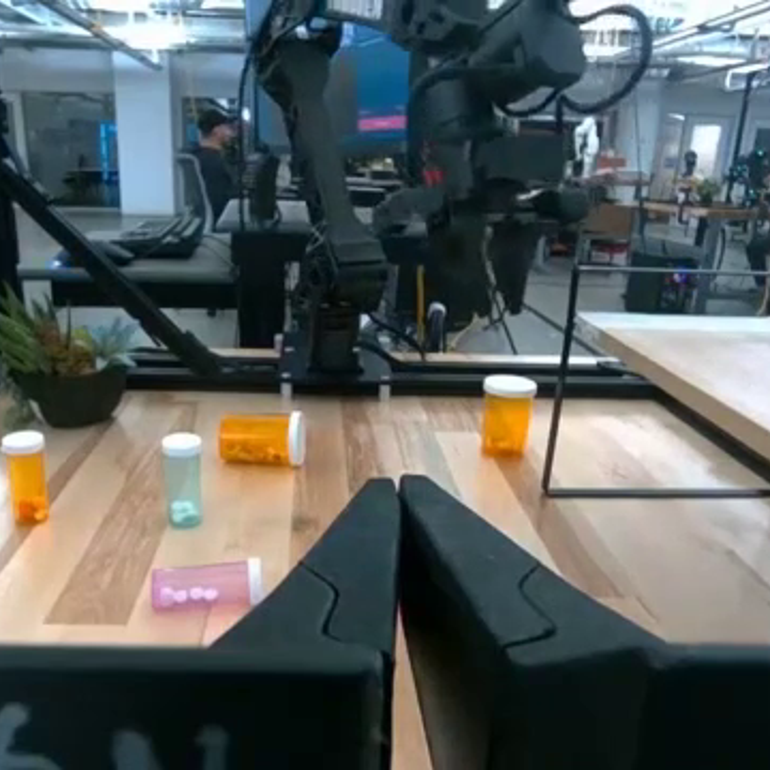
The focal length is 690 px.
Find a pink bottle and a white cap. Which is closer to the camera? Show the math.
Pink bottle: at (221, 584), depth ≈ 42.8 cm
White cap: at (505, 386), depth ≈ 66.0 cm
Compare the depths: 42.8 < 66.0
Closer to the camera: pink bottle
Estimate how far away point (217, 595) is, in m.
0.423
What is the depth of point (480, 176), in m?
0.518
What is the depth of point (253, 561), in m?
0.441
